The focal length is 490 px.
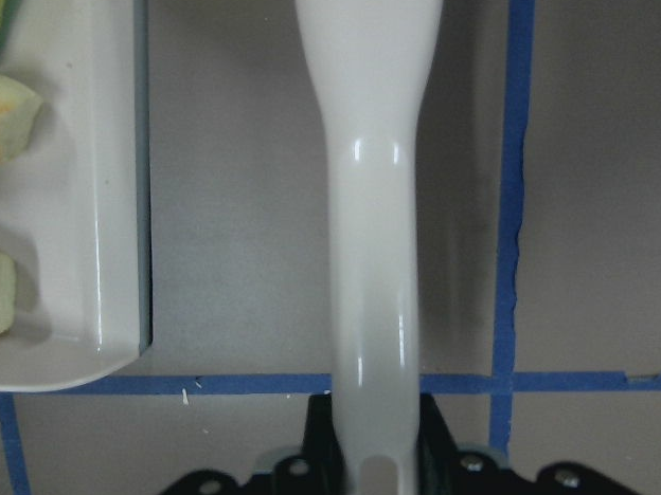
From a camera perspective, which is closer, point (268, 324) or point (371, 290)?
point (371, 290)

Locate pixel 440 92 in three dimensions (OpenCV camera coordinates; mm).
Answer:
(44, -62, 196)

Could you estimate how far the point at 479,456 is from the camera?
0.374 feet

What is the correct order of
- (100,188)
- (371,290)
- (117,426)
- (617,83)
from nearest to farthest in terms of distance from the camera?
1. (371,290)
2. (617,83)
3. (100,188)
4. (117,426)

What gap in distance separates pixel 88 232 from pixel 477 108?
0.568ft

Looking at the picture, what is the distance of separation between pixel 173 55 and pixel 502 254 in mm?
159

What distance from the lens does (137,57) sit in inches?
7.94

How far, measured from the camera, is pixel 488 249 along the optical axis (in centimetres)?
20.9

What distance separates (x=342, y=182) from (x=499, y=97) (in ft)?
0.351

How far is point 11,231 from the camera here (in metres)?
0.218

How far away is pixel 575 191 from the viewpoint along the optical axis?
0.201 meters

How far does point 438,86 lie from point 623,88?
72 mm

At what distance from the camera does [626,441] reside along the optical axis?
0.225 metres

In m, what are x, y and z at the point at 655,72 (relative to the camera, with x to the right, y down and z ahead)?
(0.127, -0.068, 0.190)

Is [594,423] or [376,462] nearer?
[376,462]

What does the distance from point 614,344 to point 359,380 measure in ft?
0.492

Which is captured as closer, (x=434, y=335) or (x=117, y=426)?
(x=434, y=335)

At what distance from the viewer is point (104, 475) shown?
24.6 cm

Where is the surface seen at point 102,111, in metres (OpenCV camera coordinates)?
(-0.095, -0.057, 0.204)

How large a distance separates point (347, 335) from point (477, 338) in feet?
0.375

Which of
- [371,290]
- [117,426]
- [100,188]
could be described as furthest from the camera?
[117,426]

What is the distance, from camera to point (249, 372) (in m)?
0.229

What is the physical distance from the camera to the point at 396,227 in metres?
0.120
